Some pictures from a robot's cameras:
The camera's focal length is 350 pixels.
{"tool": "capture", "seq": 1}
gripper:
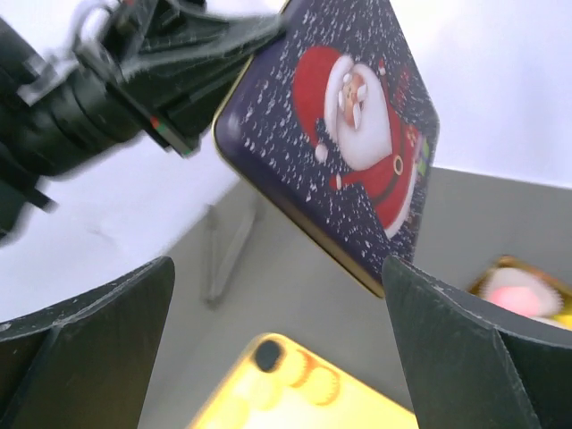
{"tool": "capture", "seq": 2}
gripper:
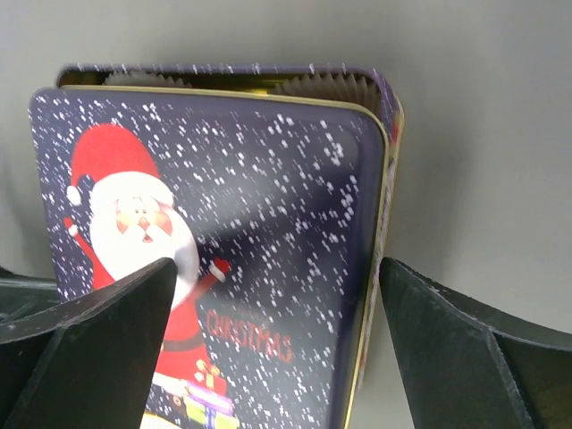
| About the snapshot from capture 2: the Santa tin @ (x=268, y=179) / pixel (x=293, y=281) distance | 1.5 inches |
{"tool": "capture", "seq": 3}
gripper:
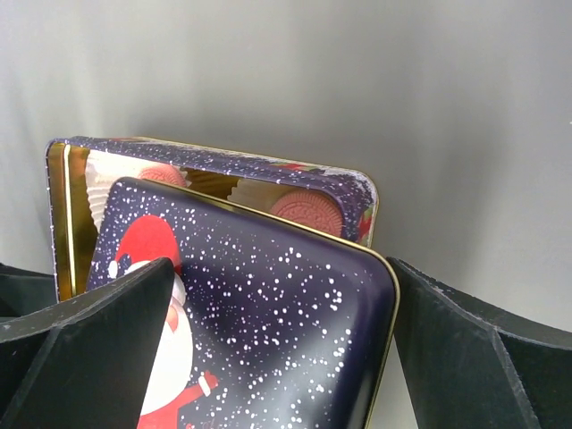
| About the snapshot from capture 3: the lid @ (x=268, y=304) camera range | 4.6 inches |
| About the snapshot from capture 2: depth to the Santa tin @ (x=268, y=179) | 4.9 inches |
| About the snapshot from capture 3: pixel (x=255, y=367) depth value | 4.7 inches |
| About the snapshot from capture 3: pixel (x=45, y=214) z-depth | 11.2 inches |
